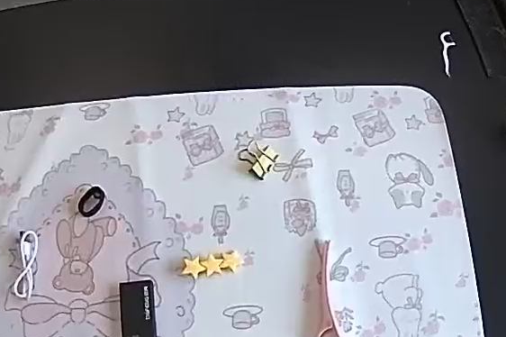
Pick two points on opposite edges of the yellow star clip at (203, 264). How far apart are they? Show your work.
True size ~ 6.1 cm
Edges: (180, 269), (242, 258)
Apparent size = sqrt((242 - 180)**2 + (269 - 258)**2) = 63 px
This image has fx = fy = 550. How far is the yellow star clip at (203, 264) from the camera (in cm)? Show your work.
Depth = focal length * true size / apparent size = 550 * 6.1 / 63 = 53.3 cm
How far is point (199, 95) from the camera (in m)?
0.610
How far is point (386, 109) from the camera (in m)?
0.609
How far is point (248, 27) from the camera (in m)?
0.647
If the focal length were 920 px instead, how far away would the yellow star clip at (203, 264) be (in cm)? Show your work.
Depth = focal length * true size / apparent size = 920 * 6.1 / 63 = 89.1 cm
